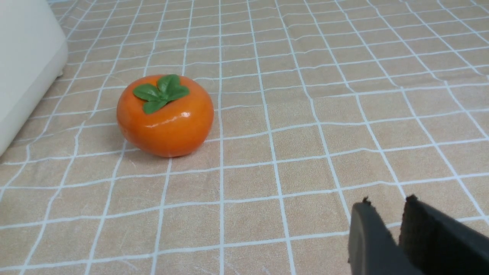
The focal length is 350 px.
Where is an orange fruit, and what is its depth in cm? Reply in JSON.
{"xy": [165, 108], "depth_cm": 29.4}
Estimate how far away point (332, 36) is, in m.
0.472
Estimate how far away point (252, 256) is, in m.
0.244
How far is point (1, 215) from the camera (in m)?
0.292
